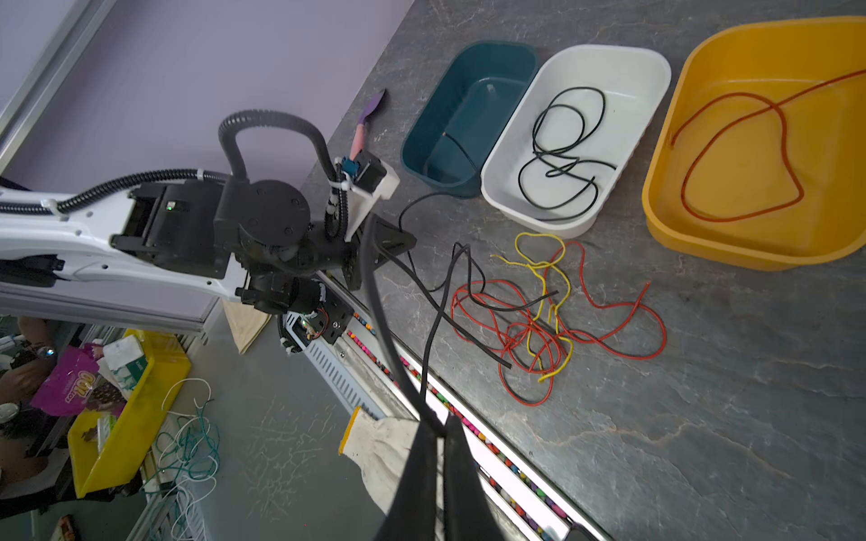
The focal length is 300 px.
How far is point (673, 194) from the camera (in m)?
0.368
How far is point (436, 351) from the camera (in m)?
0.453
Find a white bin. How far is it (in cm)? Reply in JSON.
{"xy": [627, 72], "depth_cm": 40.3}
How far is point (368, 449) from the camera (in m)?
0.442
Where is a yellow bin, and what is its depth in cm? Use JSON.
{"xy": [106, 470], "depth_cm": 63.6}
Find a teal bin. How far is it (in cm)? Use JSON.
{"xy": [485, 81], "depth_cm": 55.5}
